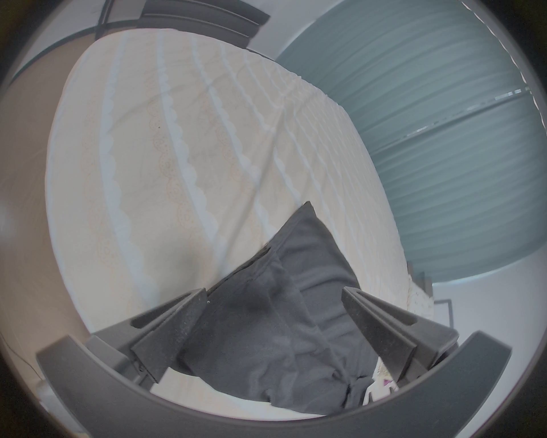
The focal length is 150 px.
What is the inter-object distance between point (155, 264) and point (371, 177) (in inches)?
38.45

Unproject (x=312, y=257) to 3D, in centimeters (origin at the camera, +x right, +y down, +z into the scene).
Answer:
(6.1, 6.0, 22.1)

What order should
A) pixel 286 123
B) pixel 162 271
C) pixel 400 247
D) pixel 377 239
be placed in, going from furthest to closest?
pixel 400 247
pixel 377 239
pixel 286 123
pixel 162 271

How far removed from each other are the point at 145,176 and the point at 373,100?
1.782 m

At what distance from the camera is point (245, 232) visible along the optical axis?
0.548ft

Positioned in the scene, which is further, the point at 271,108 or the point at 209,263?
the point at 271,108

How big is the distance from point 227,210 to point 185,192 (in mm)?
48

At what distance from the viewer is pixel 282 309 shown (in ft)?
0.532

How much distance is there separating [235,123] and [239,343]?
0.924 feet

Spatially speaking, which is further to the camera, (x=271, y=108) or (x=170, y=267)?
(x=271, y=108)

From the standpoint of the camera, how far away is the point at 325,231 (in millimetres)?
259

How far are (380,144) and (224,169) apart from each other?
1608 millimetres

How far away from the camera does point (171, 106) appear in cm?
13.5

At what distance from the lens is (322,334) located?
191 millimetres

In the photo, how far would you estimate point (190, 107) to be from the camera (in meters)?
0.153

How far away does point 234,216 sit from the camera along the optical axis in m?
0.161

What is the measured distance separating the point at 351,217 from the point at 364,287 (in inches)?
7.79

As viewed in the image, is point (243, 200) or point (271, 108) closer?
point (243, 200)

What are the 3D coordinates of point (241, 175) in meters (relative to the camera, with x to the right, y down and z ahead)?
(-0.040, -0.055, 0.181)

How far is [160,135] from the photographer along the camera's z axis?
0.123 metres

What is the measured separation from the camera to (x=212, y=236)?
5.57 inches

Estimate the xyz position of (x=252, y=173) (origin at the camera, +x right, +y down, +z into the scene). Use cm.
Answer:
(-2.7, -6.1, 19.3)

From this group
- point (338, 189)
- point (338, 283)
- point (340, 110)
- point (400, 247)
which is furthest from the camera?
point (400, 247)
